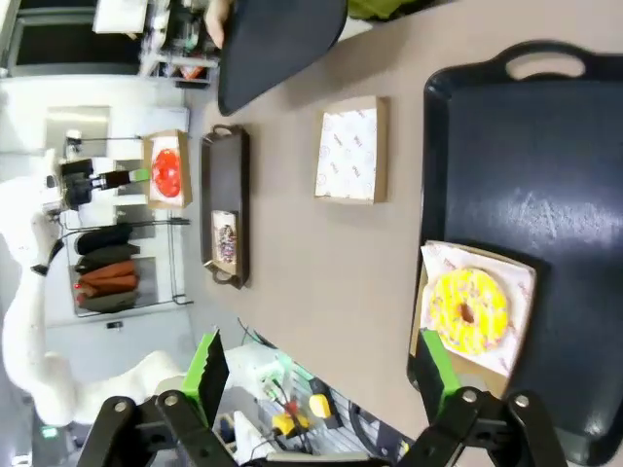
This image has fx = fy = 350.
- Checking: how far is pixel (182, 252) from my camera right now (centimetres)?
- 423.0 centimetres
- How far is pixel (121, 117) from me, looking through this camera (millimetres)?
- 3513 millimetres
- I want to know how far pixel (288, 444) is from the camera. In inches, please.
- 38.7 inches
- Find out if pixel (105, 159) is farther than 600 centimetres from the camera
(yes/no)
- No
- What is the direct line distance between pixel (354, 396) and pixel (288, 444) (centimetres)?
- 58.8 centimetres
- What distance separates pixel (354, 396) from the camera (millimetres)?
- 557 millimetres
